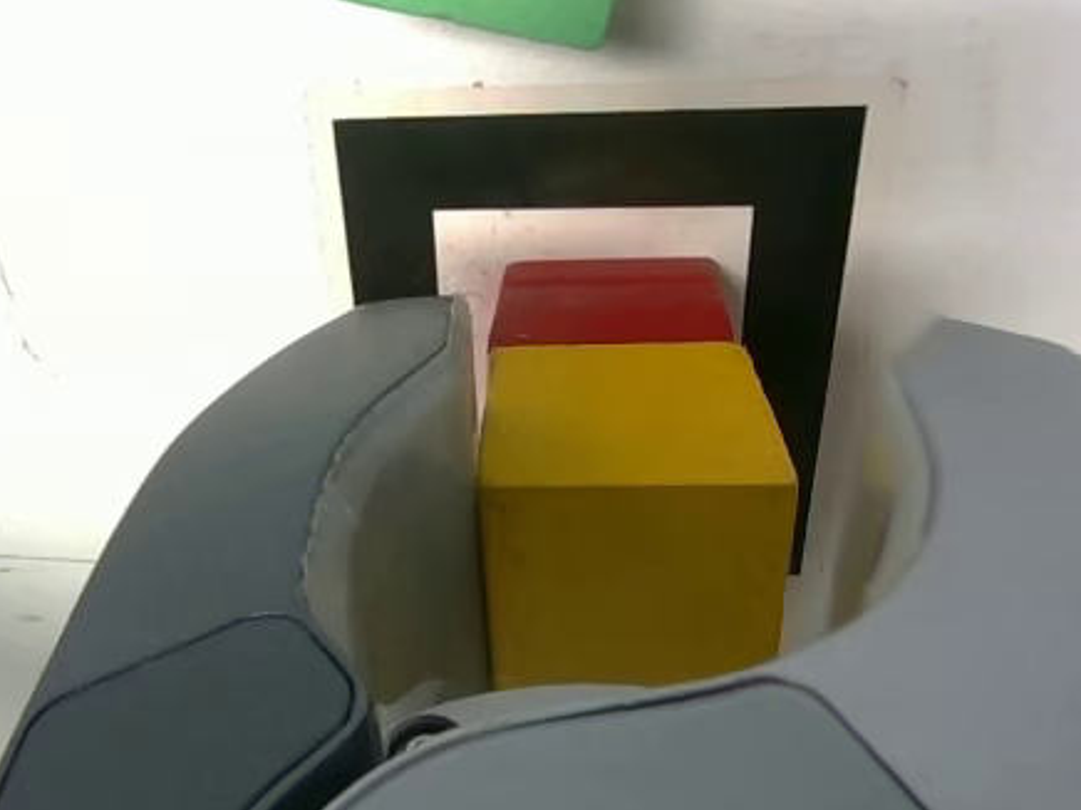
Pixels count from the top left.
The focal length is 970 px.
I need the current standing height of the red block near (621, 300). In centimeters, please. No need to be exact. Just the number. 4
